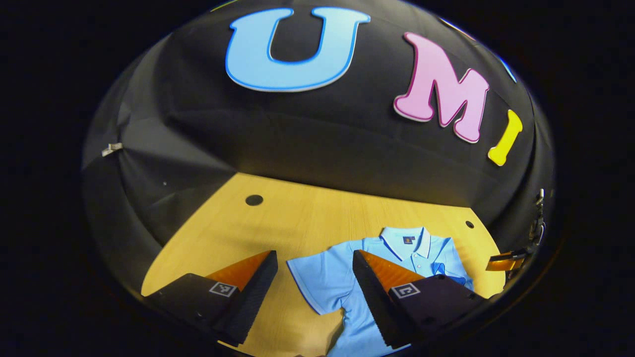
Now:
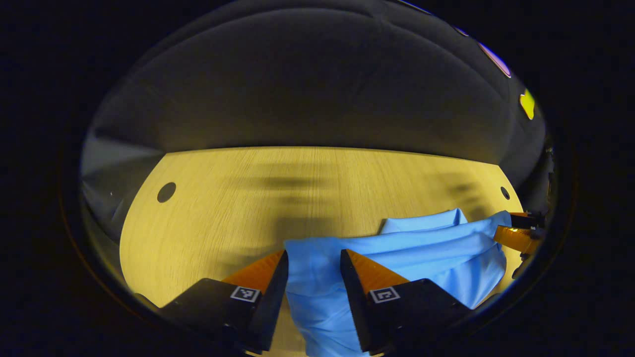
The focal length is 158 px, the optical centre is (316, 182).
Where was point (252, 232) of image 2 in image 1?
[327, 223]
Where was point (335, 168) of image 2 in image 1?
[363, 200]
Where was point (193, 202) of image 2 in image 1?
[283, 205]
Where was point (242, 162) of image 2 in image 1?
[313, 189]
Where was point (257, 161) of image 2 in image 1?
[322, 190]
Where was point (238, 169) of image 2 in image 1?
[311, 193]
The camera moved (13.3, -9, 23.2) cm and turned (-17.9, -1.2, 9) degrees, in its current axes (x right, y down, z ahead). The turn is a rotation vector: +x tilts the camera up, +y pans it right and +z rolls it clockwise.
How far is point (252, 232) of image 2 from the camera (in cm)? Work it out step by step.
In image 1: (327, 223)
Lens distortion: too large to triangulate
Depth: about 19.0 cm
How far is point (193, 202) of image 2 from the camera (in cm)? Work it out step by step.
In image 1: (283, 205)
Lens distortion: too large to triangulate
Depth: about 21.5 cm
